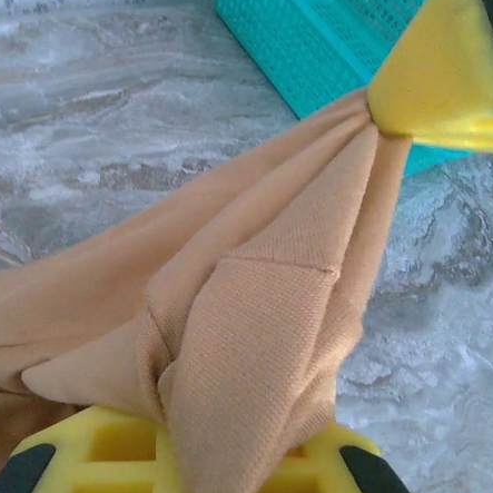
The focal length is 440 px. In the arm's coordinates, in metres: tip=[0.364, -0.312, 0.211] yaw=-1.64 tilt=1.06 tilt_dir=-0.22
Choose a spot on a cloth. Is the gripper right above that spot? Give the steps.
Cloth: pixel (205, 318)
Going straight down, the gripper lands at: (196, 400)
Gap right in the picture ≈ -0.007 m (measured parallel to the ground, though from here the point appears right of the landing spot)
Gap up in the picture ≈ 0.005 m
Picture right, in the arm's axes = (cos(yaw), sin(yaw)) = (cos(-1.64), sin(-1.64)) = (-0.069, -0.998)
Picture up, in the arm's axes = (-sin(yaw), cos(yaw)) = (0.998, -0.069)
Move = gap right · picture right + gap up · picture up = -0.007 · (-0.069, -0.998) + 0.005 · (0.998, -0.069) = (0.005, 0.007) m
Goal = tip + move = (0.364, -0.312) + (0.005, 0.007) = (0.369, -0.305) m
Length of the move = √(0.005² + 0.007²) = 0.009 m
Lined up (within 0.02 m)? 0.009 < 0.02, so yes
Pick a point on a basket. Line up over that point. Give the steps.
Basket: pixel (319, 29)
Going straight down, the gripper lands at: (196, 400)
Gap right in the picture ≈ 0.121 m
Gap up in the picture ≈ 0.308 m
Picture right, in the arm's axes = (cos(yaw), sin(yaw)) = (cos(-1.64), sin(-1.64)) = (-0.069, -0.998)
Picture up, in the arm's axes = (-sin(yaw), cos(yaw)) = (0.998, -0.069)
Move = gap right · picture right + gap up · picture up = 0.121 · (-0.069, -0.998) + 0.308 · (0.998, -0.069) = (0.299, -0.142) m
Goal = tip + move = (0.364, -0.312) + (0.299, -0.142) = (0.663, -0.454) m
Length of the move = √(0.299² + (-0.142)²) = 0.331 m
Lined up to begin with (within 0.02 m)? 0.331 ≥ 0.02, so no
